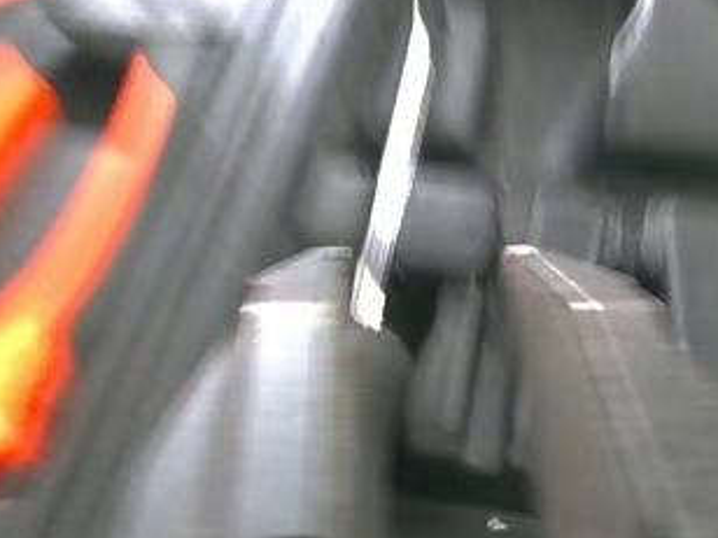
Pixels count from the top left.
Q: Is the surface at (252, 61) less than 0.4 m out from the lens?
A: Yes.
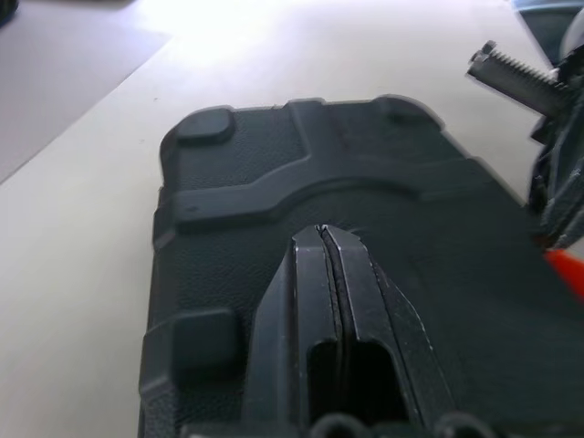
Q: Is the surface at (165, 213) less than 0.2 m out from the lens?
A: Yes.
